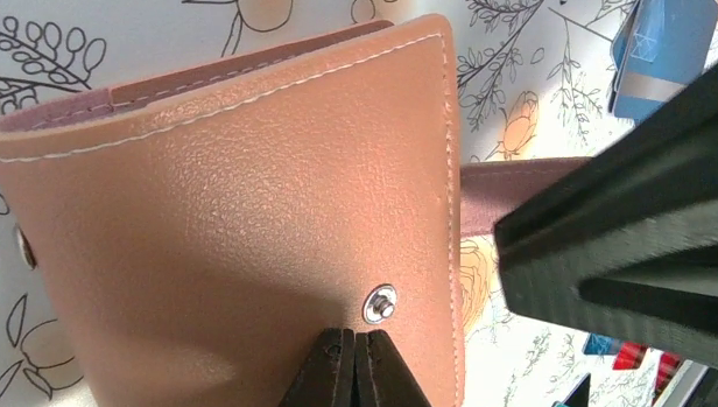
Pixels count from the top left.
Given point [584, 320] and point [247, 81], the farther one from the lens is point [584, 320].
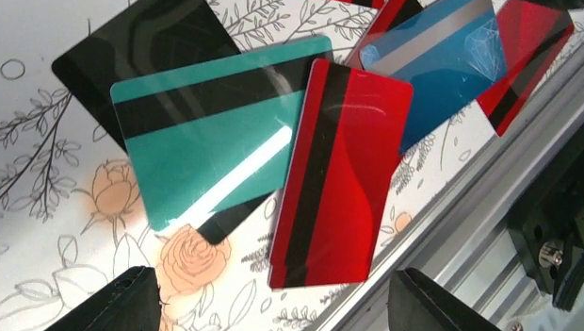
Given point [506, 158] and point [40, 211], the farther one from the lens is point [506, 158].
